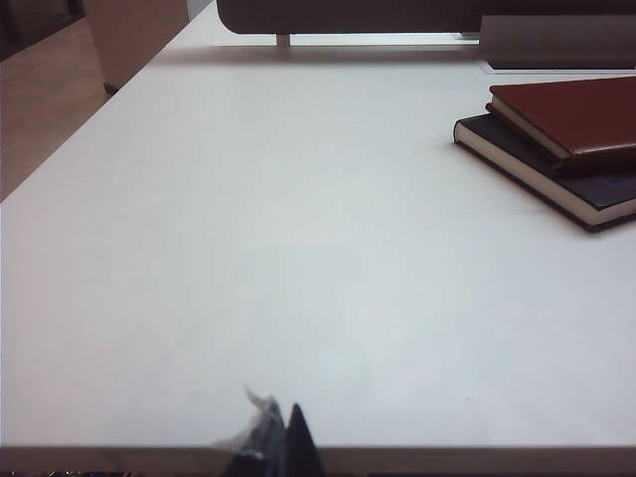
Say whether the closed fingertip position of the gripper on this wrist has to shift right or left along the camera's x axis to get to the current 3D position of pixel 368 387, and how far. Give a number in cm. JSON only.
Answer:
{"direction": "right", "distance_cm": 3.1}

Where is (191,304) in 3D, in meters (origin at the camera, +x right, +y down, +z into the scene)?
(-0.087, 0.042, 0.290)

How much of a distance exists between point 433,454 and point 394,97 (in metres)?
0.46

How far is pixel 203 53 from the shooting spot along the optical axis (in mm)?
748

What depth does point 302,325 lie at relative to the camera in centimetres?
27.4

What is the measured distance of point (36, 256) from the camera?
33.2cm

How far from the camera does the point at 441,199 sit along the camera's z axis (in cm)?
38.3

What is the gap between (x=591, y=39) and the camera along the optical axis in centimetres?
70.9

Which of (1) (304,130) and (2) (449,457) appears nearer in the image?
(2) (449,457)

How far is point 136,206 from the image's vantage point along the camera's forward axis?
383 mm

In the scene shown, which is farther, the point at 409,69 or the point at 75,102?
the point at 75,102

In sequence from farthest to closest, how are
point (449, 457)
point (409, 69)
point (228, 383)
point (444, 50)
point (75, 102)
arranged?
point (75, 102) > point (444, 50) > point (409, 69) > point (228, 383) > point (449, 457)

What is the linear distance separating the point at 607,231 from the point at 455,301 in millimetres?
149

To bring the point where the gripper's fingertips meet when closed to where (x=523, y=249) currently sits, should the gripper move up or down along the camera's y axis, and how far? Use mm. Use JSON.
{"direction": "up", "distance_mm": 30}

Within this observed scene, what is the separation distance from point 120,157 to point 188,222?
148 millimetres

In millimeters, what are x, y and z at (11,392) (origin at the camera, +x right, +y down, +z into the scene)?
(-168, 81, 241)

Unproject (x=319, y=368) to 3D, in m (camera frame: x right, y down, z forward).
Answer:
(-0.004, 0.071, 0.249)

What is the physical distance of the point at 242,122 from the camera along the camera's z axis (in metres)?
0.52

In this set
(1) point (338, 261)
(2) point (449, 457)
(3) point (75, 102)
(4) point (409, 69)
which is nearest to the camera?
(2) point (449, 457)

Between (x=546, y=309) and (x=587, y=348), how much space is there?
33 millimetres

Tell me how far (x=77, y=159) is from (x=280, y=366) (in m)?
0.34

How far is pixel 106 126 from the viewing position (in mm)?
515

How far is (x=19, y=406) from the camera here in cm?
23.4

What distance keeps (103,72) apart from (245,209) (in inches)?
105.90

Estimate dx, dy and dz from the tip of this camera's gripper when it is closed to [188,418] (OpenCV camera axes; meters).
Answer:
(-0.060, 0.052, 0.132)

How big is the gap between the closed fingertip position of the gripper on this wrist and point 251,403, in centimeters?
14.8

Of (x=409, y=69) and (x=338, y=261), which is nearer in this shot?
(x=338, y=261)
